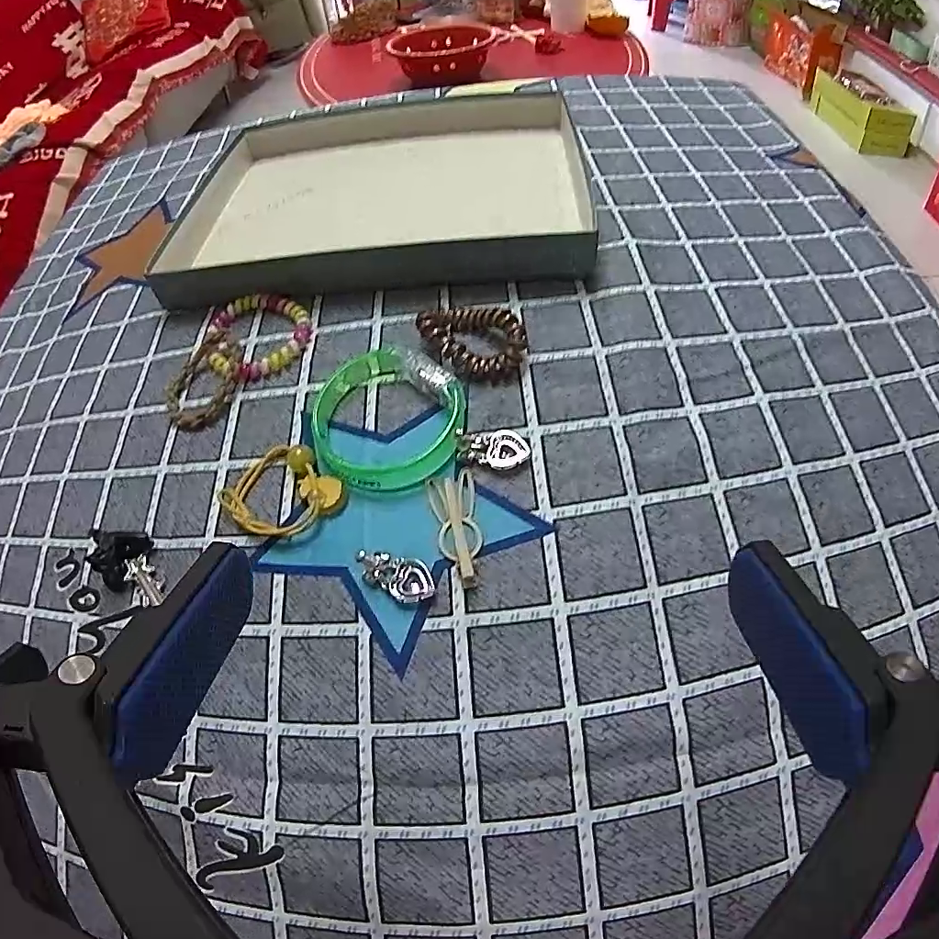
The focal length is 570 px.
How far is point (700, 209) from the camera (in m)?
0.36
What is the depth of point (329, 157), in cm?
44.2
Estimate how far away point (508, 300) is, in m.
0.32
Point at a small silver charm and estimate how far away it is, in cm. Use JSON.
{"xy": [500, 450], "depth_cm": 25.4}
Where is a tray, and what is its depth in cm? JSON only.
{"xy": [469, 184], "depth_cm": 39.3}
